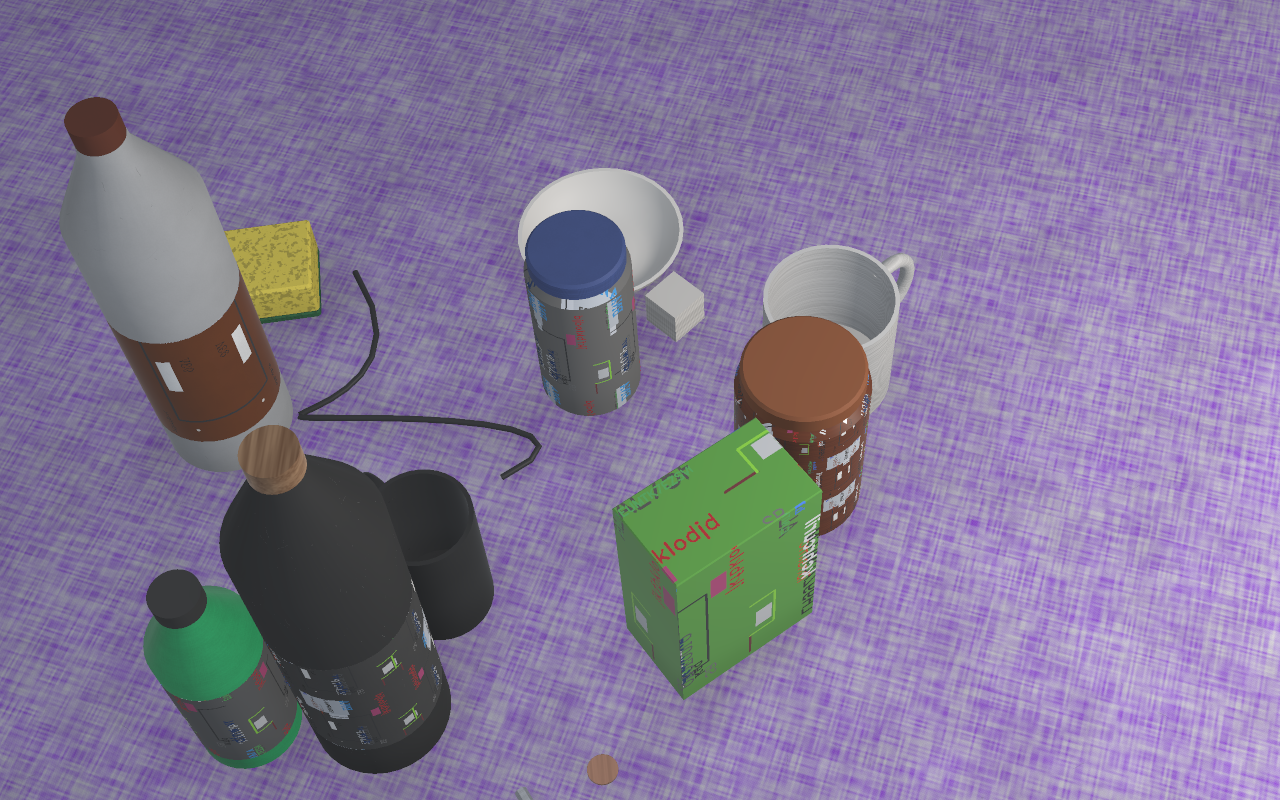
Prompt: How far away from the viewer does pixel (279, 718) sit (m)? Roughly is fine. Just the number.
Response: 1.03

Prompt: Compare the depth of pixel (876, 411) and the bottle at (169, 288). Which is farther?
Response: pixel (876, 411)

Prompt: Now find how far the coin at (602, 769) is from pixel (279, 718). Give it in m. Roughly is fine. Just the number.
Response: 0.20

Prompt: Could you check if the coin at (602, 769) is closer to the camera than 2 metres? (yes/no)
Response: Yes

